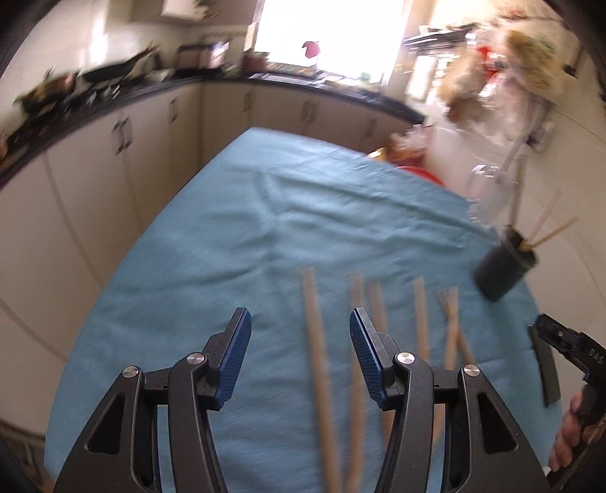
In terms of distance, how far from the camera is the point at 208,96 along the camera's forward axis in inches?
46.25

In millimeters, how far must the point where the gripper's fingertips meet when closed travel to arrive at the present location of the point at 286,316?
73

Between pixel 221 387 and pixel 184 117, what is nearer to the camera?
pixel 221 387

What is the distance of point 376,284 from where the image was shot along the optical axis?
0.249 meters

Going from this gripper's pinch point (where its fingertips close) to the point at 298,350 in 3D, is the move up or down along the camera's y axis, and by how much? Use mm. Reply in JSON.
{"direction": "down", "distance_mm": 45}

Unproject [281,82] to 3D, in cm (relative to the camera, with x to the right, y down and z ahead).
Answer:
(-11.6, -101.2, 112.0)

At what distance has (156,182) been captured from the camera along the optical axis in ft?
3.468

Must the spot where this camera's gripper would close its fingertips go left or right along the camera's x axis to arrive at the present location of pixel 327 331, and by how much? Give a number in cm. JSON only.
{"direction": "right", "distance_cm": 2.4}

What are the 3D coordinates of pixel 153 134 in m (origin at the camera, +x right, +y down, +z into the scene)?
(-0.728, -0.581, 0.871)

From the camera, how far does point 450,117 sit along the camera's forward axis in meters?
0.805

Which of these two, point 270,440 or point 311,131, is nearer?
point 270,440

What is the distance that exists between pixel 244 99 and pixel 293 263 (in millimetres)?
1403

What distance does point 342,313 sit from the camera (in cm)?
21.5

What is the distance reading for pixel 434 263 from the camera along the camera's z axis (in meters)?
0.302

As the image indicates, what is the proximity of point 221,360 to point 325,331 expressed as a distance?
0.444 feet

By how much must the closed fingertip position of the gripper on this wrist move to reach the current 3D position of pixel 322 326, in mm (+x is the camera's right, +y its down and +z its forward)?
(19, 31, 70)

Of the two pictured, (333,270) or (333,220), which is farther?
(333,220)

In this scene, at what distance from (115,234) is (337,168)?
981 mm

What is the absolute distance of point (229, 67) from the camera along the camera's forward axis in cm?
133.5

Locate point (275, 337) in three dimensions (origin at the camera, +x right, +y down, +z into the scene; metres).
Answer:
(-0.022, 0.070, 0.184)

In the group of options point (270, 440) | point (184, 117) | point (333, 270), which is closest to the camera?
point (270, 440)

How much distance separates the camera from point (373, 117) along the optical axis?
120.9 centimetres

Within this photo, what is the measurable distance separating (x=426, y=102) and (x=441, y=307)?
1.513 m

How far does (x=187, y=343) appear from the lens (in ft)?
0.521

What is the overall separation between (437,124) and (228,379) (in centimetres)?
142.6

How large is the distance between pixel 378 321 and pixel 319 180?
0.258 metres

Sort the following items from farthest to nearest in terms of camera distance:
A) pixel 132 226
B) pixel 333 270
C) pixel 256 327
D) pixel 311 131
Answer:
1. pixel 311 131
2. pixel 132 226
3. pixel 333 270
4. pixel 256 327
